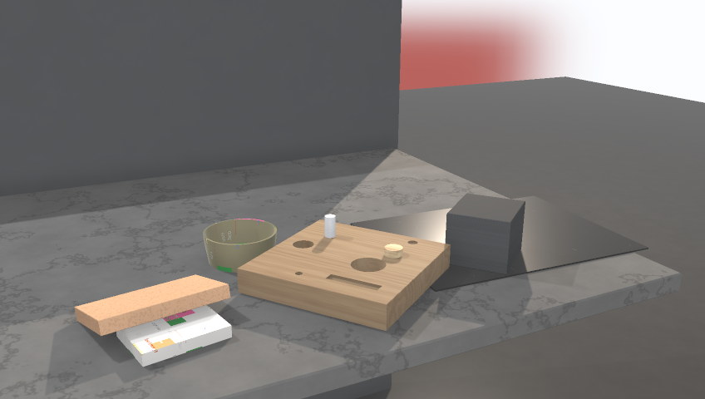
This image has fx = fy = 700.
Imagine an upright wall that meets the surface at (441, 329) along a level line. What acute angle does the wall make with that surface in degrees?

90 degrees

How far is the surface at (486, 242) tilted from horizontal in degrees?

90 degrees

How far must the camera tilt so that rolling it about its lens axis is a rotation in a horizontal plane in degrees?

72 degrees

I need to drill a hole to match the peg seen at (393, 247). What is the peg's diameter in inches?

0.9 inches

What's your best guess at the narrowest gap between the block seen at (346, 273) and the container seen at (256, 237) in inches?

0.5 inches

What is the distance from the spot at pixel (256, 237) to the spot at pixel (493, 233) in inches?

13.2 inches

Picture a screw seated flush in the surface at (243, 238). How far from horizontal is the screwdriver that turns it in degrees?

9 degrees

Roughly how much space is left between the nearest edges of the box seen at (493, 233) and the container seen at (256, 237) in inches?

9.0 inches

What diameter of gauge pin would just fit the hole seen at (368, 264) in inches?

1.7 inches

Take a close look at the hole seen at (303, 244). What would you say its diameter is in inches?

1.1 inches

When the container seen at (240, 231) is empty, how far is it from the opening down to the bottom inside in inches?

1.5 inches

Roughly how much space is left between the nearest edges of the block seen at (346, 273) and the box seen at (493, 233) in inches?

0.2 inches

